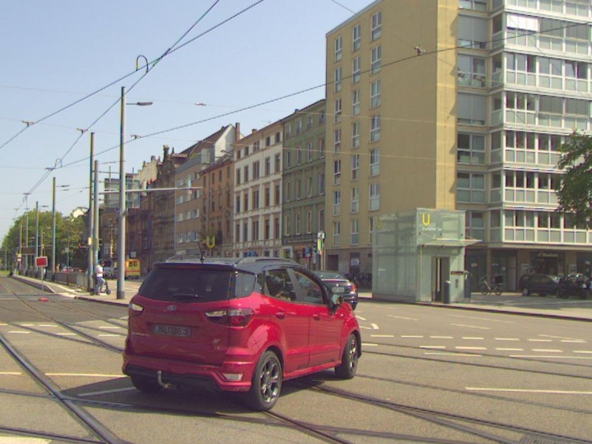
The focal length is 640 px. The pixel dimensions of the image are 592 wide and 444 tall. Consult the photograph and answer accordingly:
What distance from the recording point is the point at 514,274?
51.5m

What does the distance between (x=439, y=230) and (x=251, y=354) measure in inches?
1044

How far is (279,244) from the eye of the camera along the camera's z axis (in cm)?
7008

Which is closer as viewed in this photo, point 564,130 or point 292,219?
point 564,130

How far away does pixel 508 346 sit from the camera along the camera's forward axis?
43.3 feet

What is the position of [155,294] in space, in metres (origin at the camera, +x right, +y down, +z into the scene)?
(-1.42, 0.70, 6.39)

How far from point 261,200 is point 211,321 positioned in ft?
225

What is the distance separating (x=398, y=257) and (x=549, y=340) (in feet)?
60.0

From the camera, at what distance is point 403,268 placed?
32084 mm

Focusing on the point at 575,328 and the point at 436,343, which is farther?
the point at 575,328

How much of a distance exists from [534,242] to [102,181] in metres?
33.8

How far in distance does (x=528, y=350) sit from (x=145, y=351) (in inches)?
343

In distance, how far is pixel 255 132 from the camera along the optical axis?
76.7 m

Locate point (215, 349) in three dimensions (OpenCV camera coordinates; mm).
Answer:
(-790, 1192, 6208)

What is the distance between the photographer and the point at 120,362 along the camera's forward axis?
632 cm

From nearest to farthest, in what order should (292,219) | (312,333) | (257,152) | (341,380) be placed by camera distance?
1. (312,333)
2. (341,380)
3. (292,219)
4. (257,152)

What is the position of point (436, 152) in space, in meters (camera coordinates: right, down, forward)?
(9.67, -4.70, 48.71)

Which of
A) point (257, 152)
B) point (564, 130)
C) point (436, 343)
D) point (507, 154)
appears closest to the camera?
point (436, 343)

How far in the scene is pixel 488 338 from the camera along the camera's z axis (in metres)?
14.2

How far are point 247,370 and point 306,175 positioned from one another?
196ft

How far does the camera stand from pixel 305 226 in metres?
65.7

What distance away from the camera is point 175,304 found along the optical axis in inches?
247

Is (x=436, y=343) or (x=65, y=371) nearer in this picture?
(x=65, y=371)
